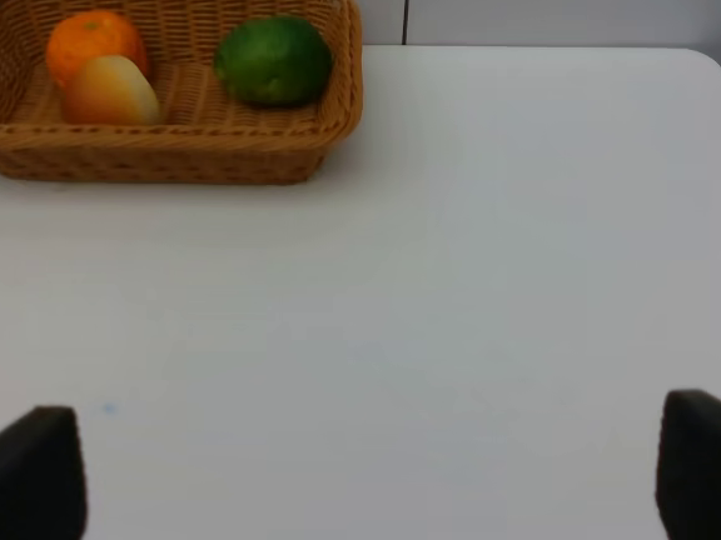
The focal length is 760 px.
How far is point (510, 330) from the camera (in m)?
0.462
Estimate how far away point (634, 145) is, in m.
0.581
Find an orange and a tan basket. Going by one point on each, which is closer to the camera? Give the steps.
Orange: pixel (92, 34), depth ≈ 56.6 cm
Tan basket: pixel (214, 139), depth ≈ 48.3 cm
Comparison: 48.3 < 56.6
Closer to the camera: tan basket
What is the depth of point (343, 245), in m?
0.508
